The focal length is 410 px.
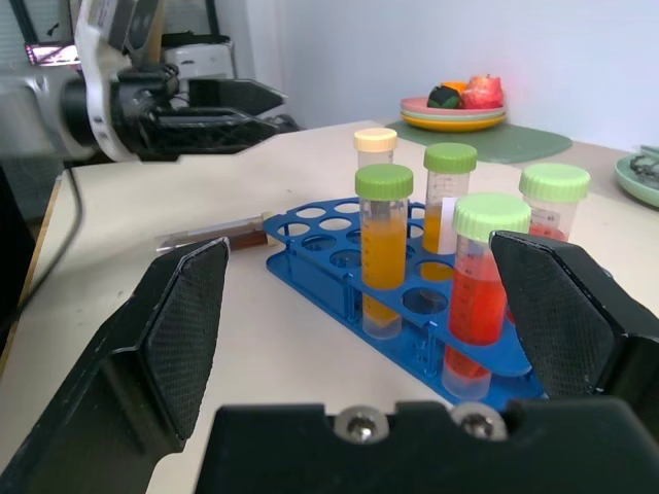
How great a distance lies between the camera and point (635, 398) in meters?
0.06

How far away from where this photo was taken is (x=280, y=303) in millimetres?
326

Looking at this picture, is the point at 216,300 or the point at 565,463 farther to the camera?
the point at 216,300

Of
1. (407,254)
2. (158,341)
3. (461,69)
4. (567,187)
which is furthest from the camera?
(461,69)

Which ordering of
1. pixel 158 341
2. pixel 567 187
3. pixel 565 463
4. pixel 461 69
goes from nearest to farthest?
pixel 565 463 < pixel 158 341 < pixel 567 187 < pixel 461 69

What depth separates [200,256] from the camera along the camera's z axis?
85mm

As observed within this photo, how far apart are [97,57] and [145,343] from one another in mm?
249

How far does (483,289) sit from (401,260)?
2.50 inches

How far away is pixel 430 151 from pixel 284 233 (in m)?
0.15

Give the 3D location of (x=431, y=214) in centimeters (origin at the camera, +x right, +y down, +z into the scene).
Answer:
(7.7, -2.1, 29.1)

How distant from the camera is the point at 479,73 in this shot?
30.04 inches

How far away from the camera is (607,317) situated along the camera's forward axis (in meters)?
0.06

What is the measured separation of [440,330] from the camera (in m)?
0.22

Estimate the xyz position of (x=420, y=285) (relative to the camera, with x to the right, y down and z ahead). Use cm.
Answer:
(6.1, 2.7, 26.0)

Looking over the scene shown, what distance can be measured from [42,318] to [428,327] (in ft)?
0.99

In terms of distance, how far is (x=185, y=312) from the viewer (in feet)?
0.24

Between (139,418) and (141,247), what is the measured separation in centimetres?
38.6

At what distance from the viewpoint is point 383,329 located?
27.1 centimetres

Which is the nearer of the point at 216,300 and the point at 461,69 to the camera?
the point at 216,300

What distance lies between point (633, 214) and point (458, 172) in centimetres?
28.5

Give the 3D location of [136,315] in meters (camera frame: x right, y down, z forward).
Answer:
(-0.030, 0.012, 0.065)

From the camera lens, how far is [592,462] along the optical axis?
4.2 centimetres

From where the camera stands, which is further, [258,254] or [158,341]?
[258,254]
